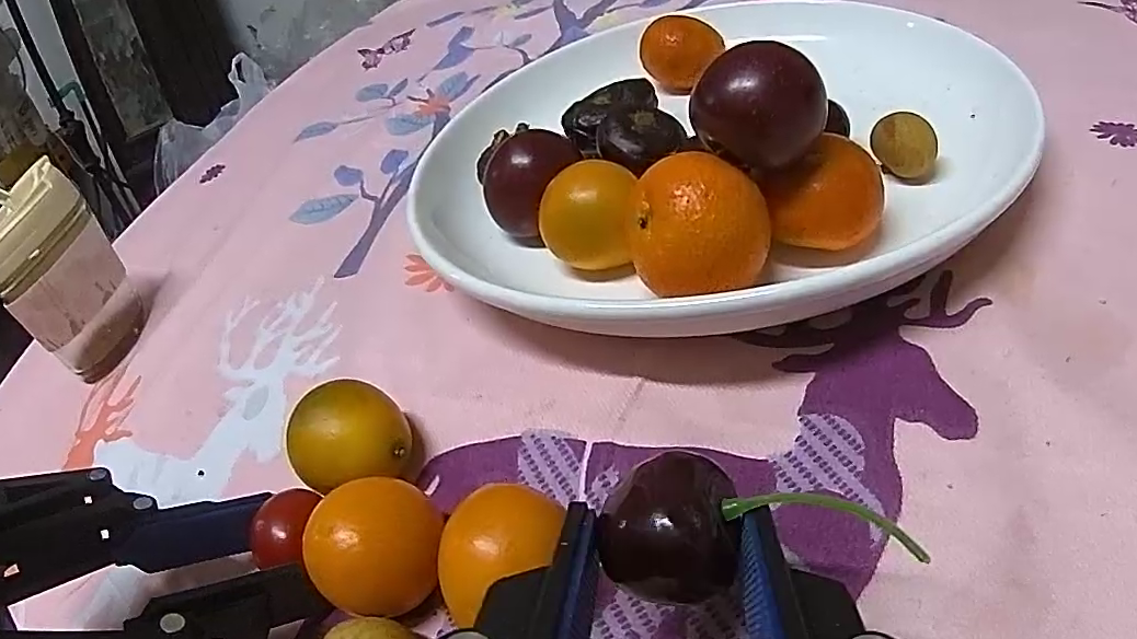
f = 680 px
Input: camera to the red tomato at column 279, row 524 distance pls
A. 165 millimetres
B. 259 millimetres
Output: A. 165 millimetres
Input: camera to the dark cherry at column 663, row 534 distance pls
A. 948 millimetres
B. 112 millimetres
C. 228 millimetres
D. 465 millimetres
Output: B. 112 millimetres
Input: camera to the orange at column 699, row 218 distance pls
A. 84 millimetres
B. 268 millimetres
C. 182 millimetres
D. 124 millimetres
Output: C. 182 millimetres
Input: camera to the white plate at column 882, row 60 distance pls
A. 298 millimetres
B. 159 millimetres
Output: A. 298 millimetres
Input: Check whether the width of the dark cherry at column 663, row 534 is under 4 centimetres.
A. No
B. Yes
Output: B. Yes
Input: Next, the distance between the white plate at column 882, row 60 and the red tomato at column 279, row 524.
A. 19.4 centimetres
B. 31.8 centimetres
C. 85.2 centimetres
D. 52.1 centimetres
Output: B. 31.8 centimetres
